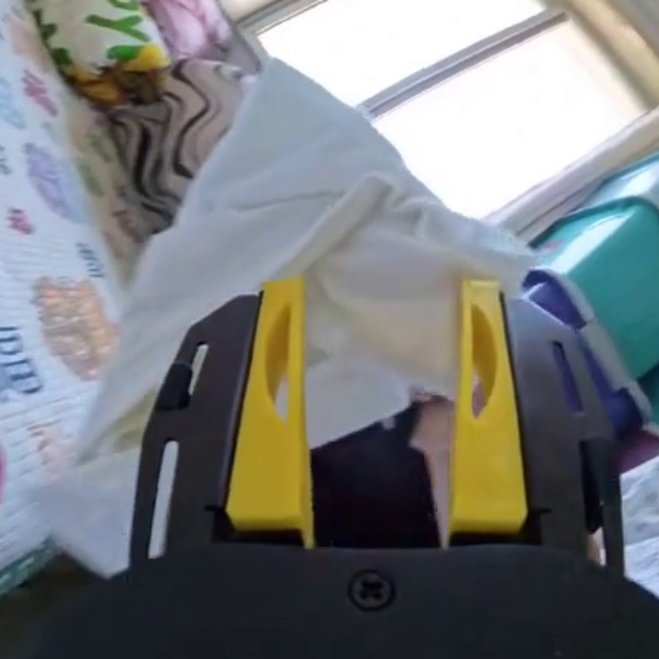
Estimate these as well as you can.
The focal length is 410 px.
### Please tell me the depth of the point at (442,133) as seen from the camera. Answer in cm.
168.3

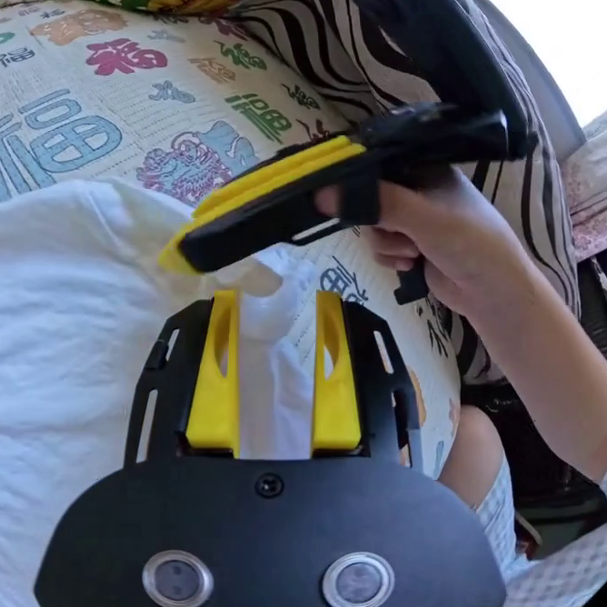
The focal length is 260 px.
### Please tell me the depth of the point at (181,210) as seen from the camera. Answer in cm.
20.1

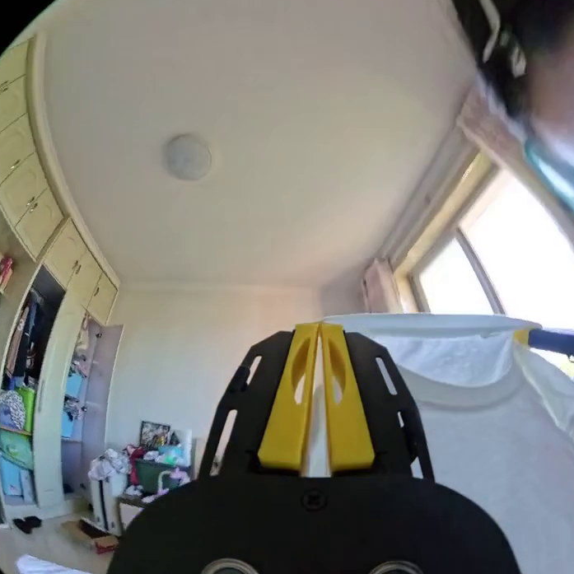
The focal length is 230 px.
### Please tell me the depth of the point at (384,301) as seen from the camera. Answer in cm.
239.5

